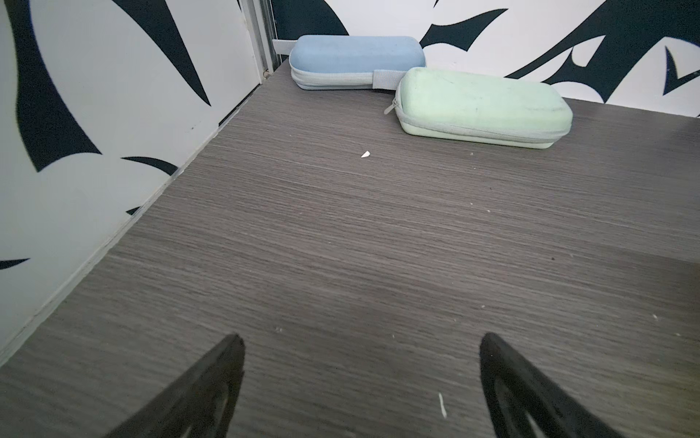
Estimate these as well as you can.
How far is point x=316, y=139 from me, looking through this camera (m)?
0.274
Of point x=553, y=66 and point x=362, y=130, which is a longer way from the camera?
point x=553, y=66
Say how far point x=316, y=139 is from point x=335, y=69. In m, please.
0.104
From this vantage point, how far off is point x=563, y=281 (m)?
0.178
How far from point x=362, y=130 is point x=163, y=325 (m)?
0.242
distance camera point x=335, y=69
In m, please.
0.312
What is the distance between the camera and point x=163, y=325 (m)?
0.154
